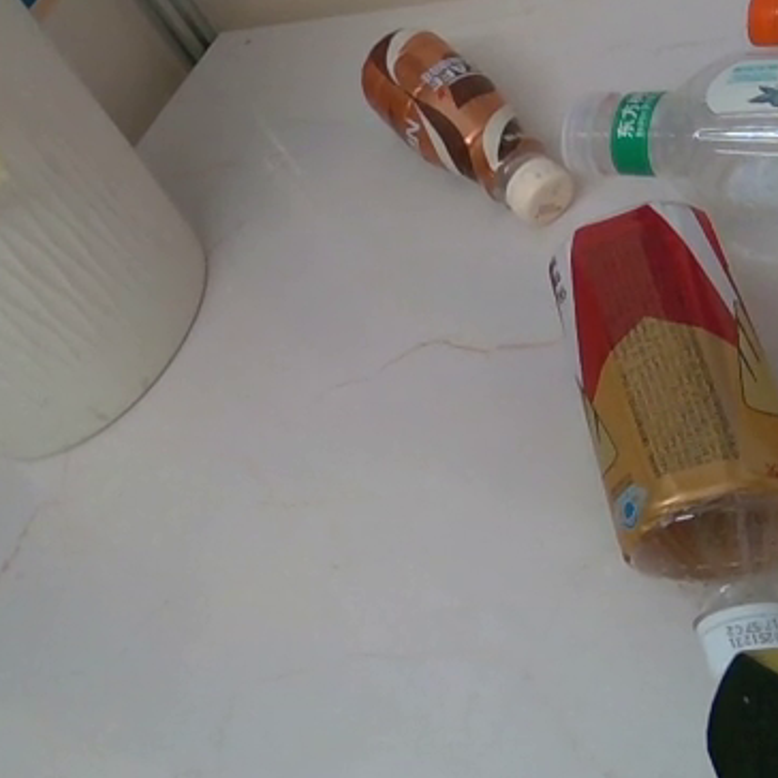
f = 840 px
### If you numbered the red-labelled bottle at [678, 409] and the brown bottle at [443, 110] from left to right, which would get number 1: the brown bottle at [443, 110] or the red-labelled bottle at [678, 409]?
the brown bottle

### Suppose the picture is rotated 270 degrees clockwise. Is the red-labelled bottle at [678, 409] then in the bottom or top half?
top

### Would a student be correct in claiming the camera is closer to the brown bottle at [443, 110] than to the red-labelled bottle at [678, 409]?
no

